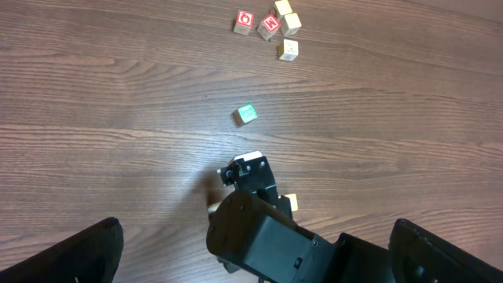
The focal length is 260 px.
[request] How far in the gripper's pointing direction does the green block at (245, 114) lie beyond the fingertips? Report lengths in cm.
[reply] About 36.5 centimetres.
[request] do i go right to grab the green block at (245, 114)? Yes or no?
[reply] No.
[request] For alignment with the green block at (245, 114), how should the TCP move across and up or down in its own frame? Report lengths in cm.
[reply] Left 1.3 centimetres, then down 8.6 centimetres.
